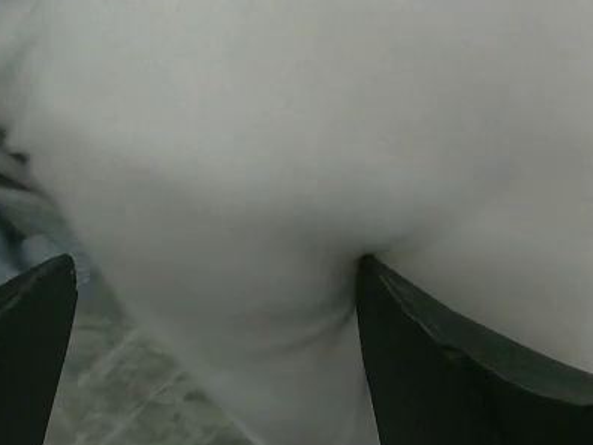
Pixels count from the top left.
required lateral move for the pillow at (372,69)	right
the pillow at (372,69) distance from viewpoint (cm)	12.4
